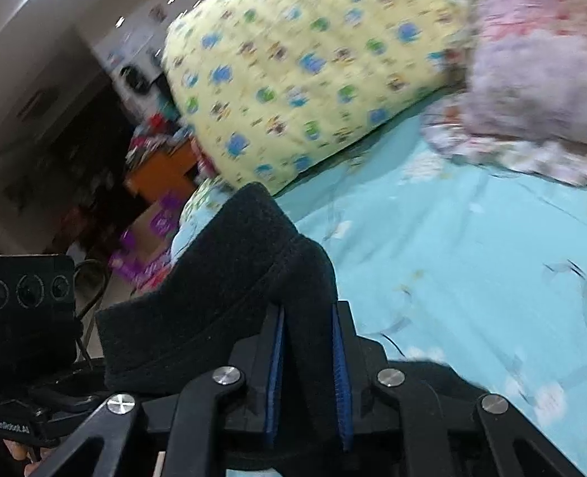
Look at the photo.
the point at 491,39-the point at 121,195 closer to camera ... the point at 491,39
the point at 469,4 distance to camera ... 364 millimetres
measured depth of the point at 52,87 ... 3144 millimetres
